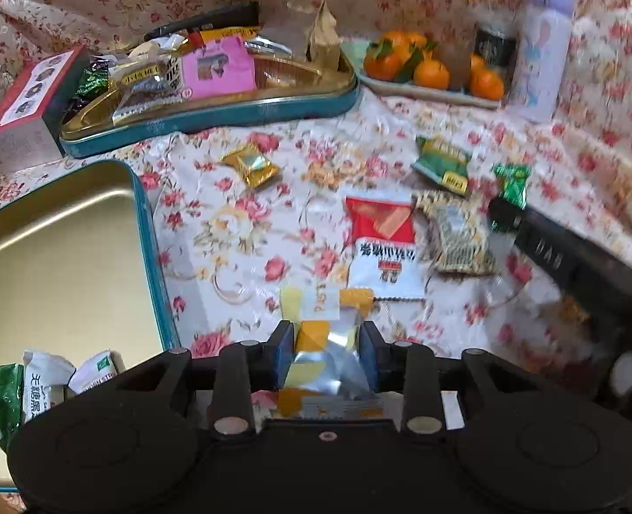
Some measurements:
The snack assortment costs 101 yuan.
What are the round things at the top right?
They are small oranges with some green leaves.

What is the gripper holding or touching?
It has a shiny gold and silver wrapped packet between its jaws.

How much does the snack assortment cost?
101 yuan

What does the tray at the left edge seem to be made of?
Metal

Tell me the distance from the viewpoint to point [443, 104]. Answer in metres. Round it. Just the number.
0.31

